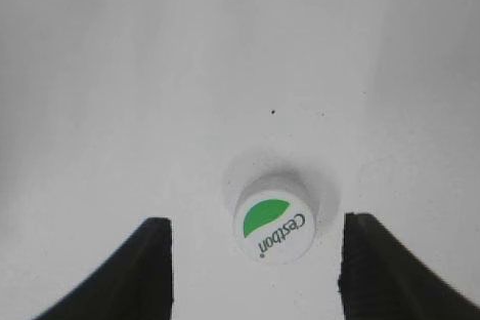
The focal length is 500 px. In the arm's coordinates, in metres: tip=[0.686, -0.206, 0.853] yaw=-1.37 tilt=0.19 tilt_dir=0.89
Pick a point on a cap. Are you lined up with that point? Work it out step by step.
Cap: pixel (277, 220)
Where the gripper would land: (277, 165)
Gap right in the image ≈ 0.001 m
Gap up in the image ≈ -0.017 m
Image right, in the arm's axes = (cos(yaw), sin(yaw)) = (cos(-1.37), sin(-1.37)) = (0.199, -0.980)
Image up, in the arm's axes = (-sin(yaw), cos(yaw)) = (0.980, 0.199)
Move = gap right · image right + gap up · image up = 0.001 · (0.199, -0.980) + (-0.017) · (0.980, 0.199) = (-0.016, -0.004) m
New position = tip + move = (0.686, -0.206) + (-0.016, -0.004) = (0.670, -0.210) m
Distance to move = √((-0.016)² + (-0.004)²) = 0.016 m
Lined up (within 0.02 m)? 0.016 < 0.02, so yes
